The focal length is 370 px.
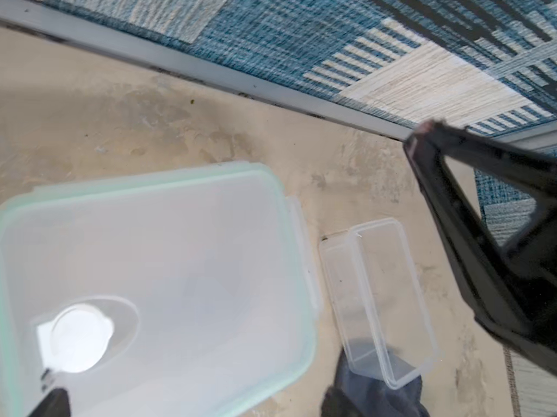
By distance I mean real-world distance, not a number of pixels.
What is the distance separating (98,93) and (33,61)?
0.164ft

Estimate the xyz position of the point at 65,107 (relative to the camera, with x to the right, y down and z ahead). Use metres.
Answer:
(-0.158, -0.071, 0.244)

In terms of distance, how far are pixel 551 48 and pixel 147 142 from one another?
43.1cm

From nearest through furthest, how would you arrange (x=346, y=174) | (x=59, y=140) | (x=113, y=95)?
(x=59, y=140), (x=113, y=95), (x=346, y=174)

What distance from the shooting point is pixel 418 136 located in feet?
0.512

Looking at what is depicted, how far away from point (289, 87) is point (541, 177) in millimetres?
342

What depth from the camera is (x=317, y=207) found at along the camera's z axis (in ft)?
1.358

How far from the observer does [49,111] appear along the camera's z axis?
236mm

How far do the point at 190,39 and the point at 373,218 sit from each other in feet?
0.955

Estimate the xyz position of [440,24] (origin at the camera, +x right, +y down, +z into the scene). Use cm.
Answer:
(14.6, -16.3, 38.0)

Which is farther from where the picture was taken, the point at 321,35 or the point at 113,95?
the point at 321,35

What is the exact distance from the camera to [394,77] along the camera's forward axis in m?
0.467

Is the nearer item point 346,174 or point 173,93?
point 173,93

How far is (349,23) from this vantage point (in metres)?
0.357

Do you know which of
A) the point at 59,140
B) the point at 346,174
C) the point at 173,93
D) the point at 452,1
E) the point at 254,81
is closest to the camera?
the point at 59,140

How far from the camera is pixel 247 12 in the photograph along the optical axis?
0.319 meters

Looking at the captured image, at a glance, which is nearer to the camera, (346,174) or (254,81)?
(254,81)

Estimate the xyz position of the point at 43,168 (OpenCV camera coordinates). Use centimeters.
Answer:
(-16.4, -2.6, 22.7)

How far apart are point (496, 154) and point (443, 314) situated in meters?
0.443

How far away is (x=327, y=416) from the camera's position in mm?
97

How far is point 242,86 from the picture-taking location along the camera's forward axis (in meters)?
0.384

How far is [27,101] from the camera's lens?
226 millimetres

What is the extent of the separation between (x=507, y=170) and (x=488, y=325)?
2.31 inches
